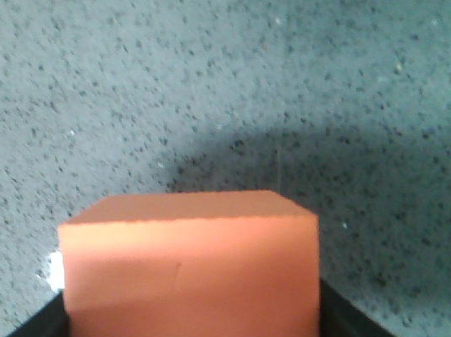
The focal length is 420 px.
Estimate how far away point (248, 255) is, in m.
0.096
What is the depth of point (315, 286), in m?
0.097
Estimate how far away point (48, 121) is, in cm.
19.2
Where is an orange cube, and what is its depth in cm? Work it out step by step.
Location: (192, 290)
Opposite edges: (64, 297), (318, 297)
Apparent size = 318 - 64 = 254 px
True size ~ 5.8 cm
Depth = focal length * true size / apparent size = 420 * 5.8 / 254 = 9.6 cm
